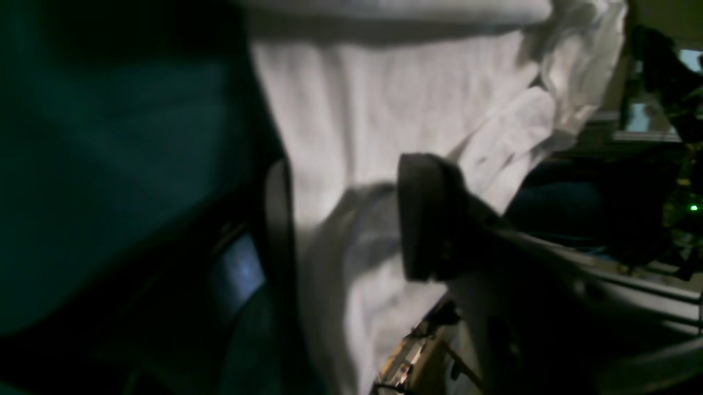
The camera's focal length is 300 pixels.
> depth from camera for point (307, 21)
Around 9.8cm.
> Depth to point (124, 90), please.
6.7cm from the camera.
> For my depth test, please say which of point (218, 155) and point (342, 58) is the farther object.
The more distant is point (342, 58).
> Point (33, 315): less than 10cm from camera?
yes
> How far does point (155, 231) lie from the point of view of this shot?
I'd estimate 7.8cm.
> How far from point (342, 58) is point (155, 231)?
Just about 8.4cm.
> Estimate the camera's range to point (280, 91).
It's about 9.7cm away.
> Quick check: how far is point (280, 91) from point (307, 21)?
It comes to 2.5cm.
